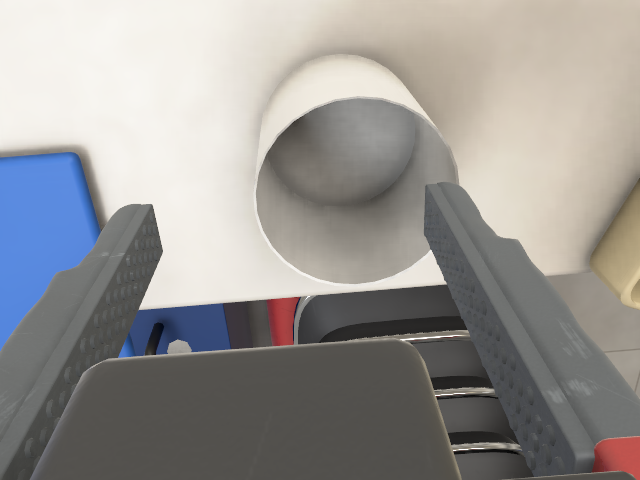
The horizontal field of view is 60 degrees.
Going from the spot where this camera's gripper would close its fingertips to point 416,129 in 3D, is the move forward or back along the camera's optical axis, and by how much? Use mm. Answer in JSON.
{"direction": "forward", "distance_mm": 73}

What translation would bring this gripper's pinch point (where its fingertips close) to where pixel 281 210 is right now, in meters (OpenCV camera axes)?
(-0.007, -0.005, 0.057)

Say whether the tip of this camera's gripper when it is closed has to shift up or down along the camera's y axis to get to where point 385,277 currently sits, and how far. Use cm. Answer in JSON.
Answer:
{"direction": "down", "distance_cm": 2.0}

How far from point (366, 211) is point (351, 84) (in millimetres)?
79

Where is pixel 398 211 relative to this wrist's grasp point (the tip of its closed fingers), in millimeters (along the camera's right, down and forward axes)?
(42, -5, 64)

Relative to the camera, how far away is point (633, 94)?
0.244 m

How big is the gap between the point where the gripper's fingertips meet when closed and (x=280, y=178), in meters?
0.087

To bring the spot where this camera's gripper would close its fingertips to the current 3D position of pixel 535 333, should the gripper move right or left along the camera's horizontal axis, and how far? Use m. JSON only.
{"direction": "right", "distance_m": 0.047}

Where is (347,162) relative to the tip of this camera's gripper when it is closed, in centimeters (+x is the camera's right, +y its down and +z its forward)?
(2.1, -2.8, 8.1)

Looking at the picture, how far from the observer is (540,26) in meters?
0.228

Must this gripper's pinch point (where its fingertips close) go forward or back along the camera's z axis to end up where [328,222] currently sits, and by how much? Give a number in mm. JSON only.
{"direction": "forward", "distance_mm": 75}

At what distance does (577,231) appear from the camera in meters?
0.275

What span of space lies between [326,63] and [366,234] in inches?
2.77

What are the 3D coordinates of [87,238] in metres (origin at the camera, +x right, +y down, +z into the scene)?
(-0.106, -0.001, 0.252)

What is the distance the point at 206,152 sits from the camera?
24.6 centimetres

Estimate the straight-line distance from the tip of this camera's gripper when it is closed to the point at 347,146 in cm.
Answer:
8.8

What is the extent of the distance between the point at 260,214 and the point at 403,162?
88 millimetres

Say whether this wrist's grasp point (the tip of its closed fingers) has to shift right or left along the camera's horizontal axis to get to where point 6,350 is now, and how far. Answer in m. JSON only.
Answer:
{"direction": "left", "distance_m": 0.051}

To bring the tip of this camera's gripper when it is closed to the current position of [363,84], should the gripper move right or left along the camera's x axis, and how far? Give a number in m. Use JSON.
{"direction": "right", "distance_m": 0.023}

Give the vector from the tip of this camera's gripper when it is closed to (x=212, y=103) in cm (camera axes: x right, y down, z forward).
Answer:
(-3.7, -5.2, 6.8)
